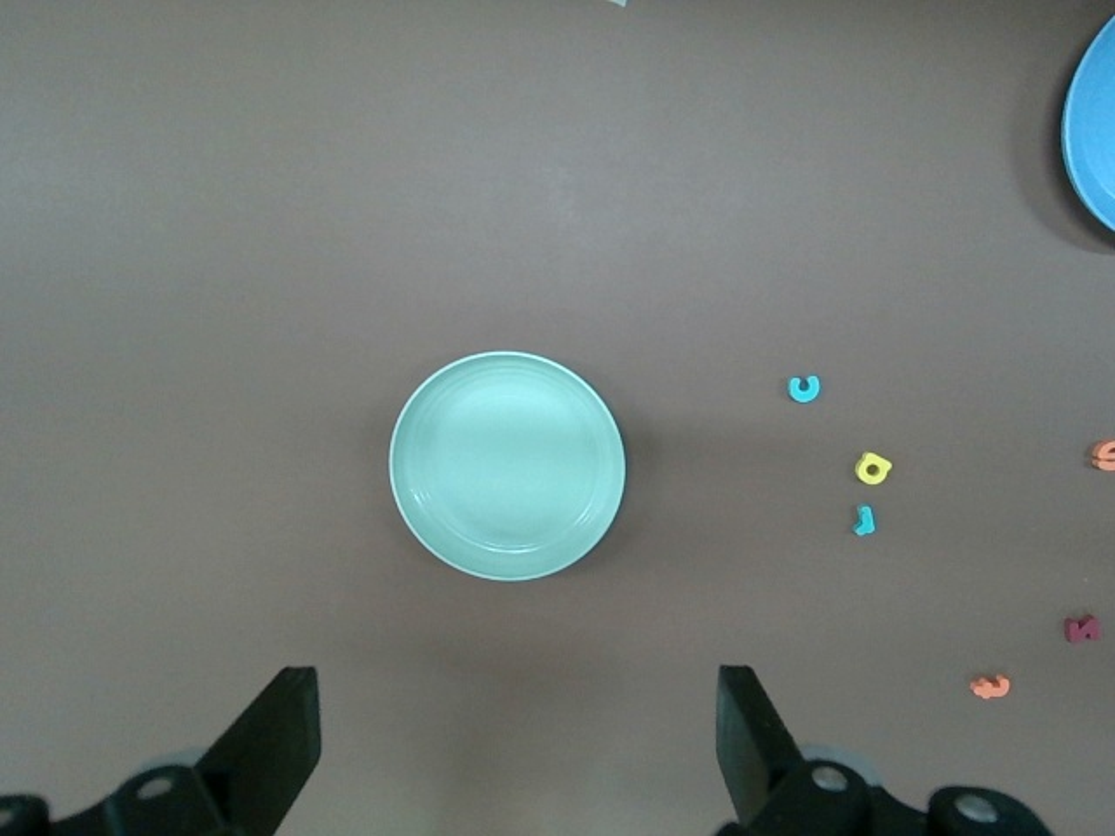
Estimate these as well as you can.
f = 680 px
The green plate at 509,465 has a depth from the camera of 58 cm.
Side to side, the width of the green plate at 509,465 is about 20 cm.
